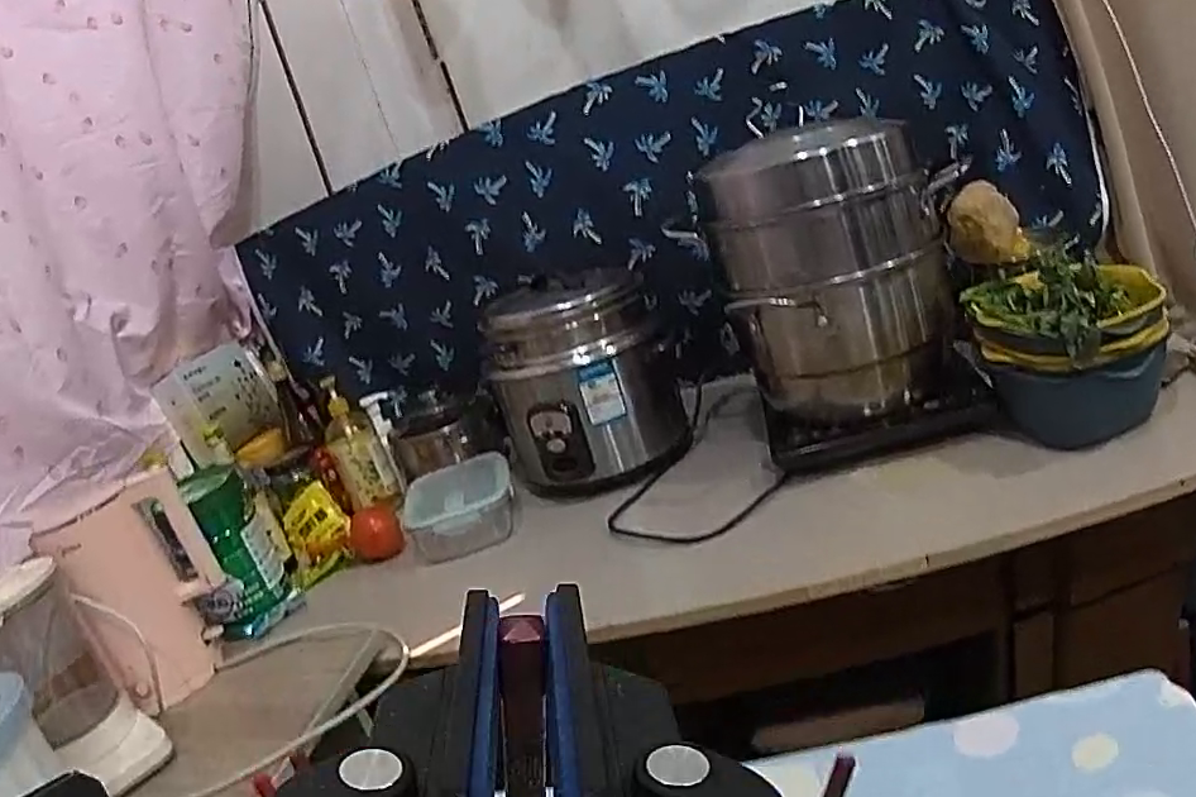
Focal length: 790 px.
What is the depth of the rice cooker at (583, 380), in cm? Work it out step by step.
True span ≈ 23.0 cm
Opposite edges: (502, 408), (668, 352)
Span in pixels = √((668 − 502)² + (408 − 352)²) = 175 px
Depth = focal length × true span / span in pixels = 790 × 23.0 / 175 = 103.8 cm
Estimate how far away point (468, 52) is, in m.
1.237
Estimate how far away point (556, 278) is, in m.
1.114
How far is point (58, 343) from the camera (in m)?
0.938
